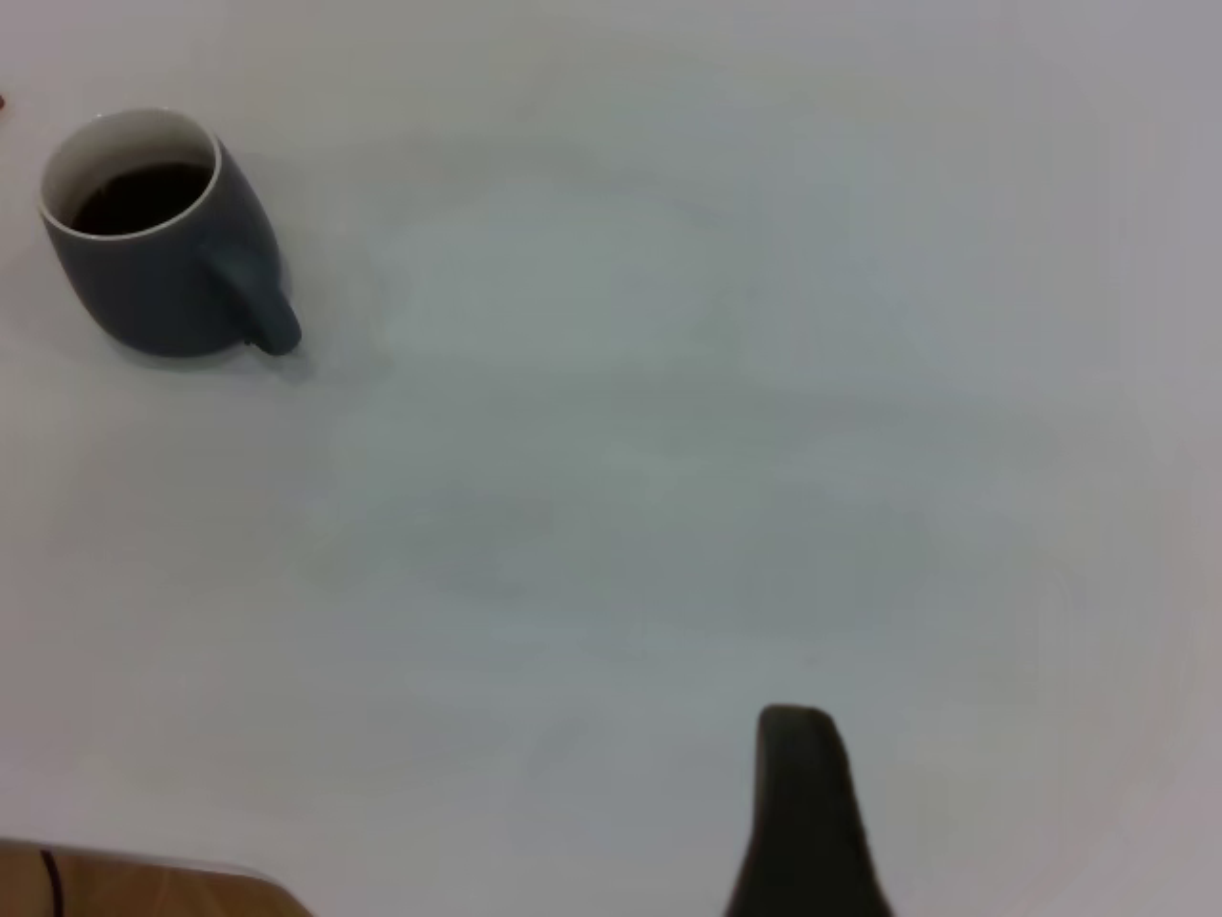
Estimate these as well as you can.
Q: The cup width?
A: about 94 millimetres
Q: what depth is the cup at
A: about 519 millimetres
